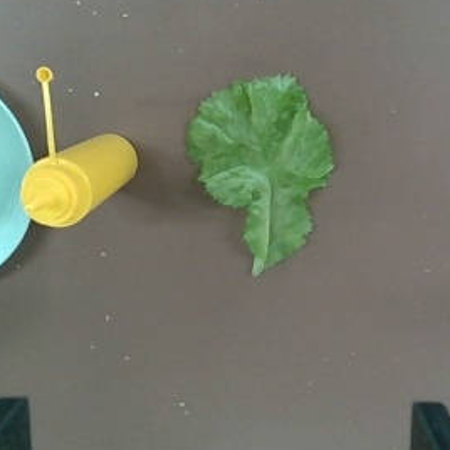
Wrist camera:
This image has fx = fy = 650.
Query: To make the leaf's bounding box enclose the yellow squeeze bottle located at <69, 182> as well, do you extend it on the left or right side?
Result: Left.
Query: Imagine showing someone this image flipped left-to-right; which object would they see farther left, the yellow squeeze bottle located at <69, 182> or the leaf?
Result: The leaf.
